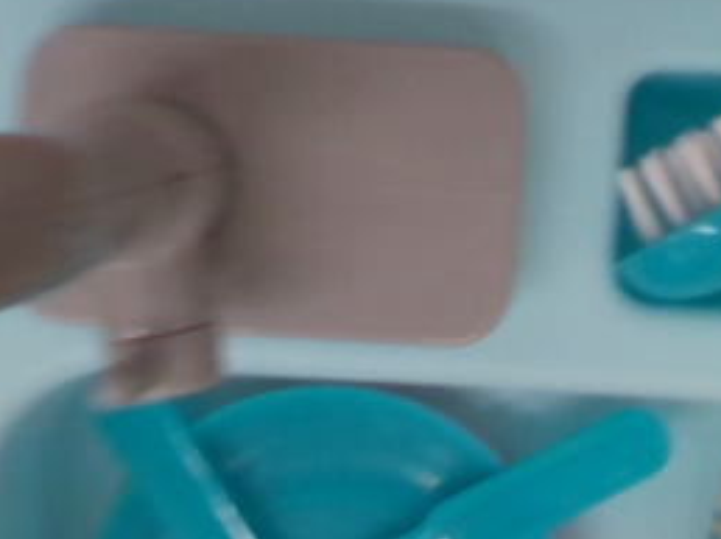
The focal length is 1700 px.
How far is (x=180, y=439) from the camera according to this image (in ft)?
1.114

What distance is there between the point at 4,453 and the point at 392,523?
0.281 ft

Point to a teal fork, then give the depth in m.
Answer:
(507,506), 0.343 m

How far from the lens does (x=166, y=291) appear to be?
0.241 metres

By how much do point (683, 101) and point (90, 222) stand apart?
0.152m

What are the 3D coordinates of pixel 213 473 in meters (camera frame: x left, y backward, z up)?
(0.029, -0.344, -0.041)

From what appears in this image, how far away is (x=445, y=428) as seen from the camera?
0.344m

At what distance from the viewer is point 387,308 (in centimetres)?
27.9

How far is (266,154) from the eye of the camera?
27.6 cm

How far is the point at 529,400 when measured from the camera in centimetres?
35.4

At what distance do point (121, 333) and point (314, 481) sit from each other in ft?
0.367

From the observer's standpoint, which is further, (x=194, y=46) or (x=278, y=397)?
(x=278, y=397)

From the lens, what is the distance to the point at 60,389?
1.019ft

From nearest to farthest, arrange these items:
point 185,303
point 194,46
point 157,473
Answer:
point 185,303
point 194,46
point 157,473

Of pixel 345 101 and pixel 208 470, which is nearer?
pixel 345 101

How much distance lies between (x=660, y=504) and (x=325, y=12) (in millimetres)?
135

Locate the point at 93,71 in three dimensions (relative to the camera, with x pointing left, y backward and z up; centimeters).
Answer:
(4.3, -27.5, 3.2)

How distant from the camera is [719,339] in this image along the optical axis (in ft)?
0.970
